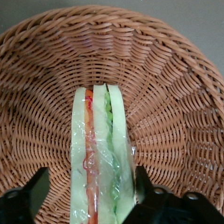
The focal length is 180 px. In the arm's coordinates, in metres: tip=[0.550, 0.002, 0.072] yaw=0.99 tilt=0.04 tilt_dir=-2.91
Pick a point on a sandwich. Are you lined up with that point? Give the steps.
Sandwich: at (100, 153)
Spot straight below the gripper: (104, 172)
Offset right in the image ~ -0.001 m
Offset up in the image ~ 0.023 m
Image right, in the arm's axes = (cos(yaw), sin(yaw)) = (cos(0.99), sin(0.99)) = (0.549, 0.836)
Image up, in the arm's axes = (-sin(yaw), cos(yaw)) = (-0.836, 0.549)
Move = offset right * image right + offset up * image up = -0.001 * (0.549, 0.836) + 0.023 * (-0.836, 0.549) = (-0.020, 0.012) m
Goal = tip + move = (0.550, 0.002) + (-0.020, 0.012) = (0.530, 0.014) m
Length of the move = sqrt((-0.020)**2 + 0.012**2) = 0.023 m
Lined up (within 0.02 m)? 0.023 >= 0.02, so no
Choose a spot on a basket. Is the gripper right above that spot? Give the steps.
Basket: at (177, 92)
Spot straight below the gripper: (104, 172)
Offset right in the image ~ 0.077 m
Offset up in the image ~ 0.069 m
Image right, in the arm's axes = (cos(yaw), sin(yaw)) = (cos(0.99), sin(0.99)) = (0.549, 0.836)
Image up, in the arm's axes = (-sin(yaw), cos(yaw)) = (-0.836, 0.549)
Move = offset right * image right + offset up * image up = 0.077 * (0.549, 0.836) + 0.069 * (-0.836, 0.549) = (-0.015, 0.102) m
Goal = tip + move = (0.550, 0.002) + (-0.015, 0.102) = (0.535, 0.104) m
Length of the move = sqrt((-0.015)**2 + 0.102**2) = 0.103 m
Lined up (within 0.02 m)? 0.103 >= 0.02, so no
